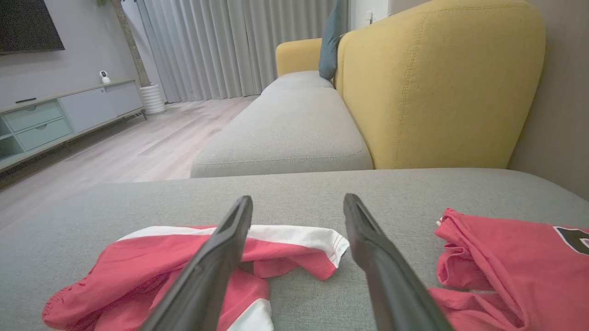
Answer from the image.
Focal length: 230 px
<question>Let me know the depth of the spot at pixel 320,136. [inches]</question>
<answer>Roughly 27.6 inches.</answer>
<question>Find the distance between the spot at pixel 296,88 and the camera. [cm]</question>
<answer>That's 149.6 centimetres.</answer>
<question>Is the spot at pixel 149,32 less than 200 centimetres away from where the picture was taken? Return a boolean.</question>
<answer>false</answer>
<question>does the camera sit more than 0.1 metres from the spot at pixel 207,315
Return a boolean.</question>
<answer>false</answer>
